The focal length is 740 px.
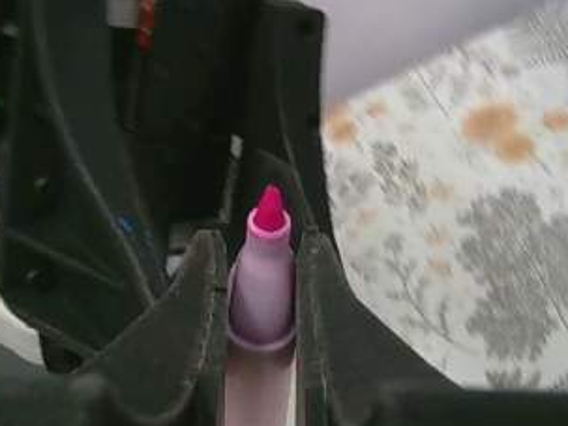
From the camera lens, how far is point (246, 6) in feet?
0.783

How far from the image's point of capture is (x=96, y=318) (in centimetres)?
21.2

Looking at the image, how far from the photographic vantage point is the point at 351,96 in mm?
756

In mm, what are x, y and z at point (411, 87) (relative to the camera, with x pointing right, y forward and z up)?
(118, 681, 117)

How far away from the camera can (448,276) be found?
522 mm

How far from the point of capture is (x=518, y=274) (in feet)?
1.630

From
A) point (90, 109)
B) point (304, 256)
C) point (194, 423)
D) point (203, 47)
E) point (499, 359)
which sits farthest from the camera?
point (499, 359)

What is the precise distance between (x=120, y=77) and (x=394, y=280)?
353mm

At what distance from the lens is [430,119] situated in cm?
64.2

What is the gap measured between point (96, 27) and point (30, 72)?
22 millimetres

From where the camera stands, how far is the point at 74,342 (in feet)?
0.694

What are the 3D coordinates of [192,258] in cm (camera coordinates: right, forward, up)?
(-1.6, 12.6, -0.8)

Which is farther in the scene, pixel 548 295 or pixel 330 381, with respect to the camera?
pixel 548 295

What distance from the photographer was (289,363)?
0.138m

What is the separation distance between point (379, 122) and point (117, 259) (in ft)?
1.642

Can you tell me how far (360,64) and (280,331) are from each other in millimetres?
630

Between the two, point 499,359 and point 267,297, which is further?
point 499,359

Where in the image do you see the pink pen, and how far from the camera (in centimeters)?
(263,327), 13.0 centimeters
